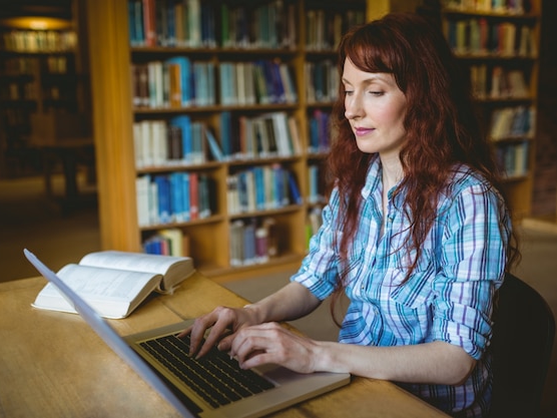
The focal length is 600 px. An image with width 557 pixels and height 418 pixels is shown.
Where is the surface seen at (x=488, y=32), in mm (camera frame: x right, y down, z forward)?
(1864, -1566, 5338)

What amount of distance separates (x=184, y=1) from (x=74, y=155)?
3.37m

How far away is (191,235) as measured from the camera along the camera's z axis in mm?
4037

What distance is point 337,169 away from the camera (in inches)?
58.1

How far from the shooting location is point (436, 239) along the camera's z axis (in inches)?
46.6

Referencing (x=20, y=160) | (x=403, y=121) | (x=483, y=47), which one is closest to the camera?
(x=403, y=121)

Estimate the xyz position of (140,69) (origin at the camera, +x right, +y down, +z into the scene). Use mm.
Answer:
(-810, -819, 3527)

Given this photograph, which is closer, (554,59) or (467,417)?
(467,417)

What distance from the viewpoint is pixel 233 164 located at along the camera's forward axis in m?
4.10

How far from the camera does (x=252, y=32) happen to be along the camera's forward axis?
3.93m

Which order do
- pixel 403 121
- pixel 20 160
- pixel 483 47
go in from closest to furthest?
pixel 403 121, pixel 483 47, pixel 20 160

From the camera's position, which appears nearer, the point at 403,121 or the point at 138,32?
the point at 403,121

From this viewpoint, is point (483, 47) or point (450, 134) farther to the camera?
point (483, 47)

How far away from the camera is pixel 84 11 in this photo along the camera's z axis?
7.79 m

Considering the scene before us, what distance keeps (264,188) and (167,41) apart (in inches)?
45.0

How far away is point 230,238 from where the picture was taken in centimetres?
396

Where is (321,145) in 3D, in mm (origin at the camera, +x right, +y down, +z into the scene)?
(301, -446, 4243)

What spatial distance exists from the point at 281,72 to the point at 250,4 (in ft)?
1.67

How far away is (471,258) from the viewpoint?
1074 mm

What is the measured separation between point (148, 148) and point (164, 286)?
2337 millimetres

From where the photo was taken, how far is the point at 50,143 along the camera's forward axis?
6203mm

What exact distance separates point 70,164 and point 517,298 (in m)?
6.01

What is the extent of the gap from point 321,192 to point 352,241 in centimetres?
297
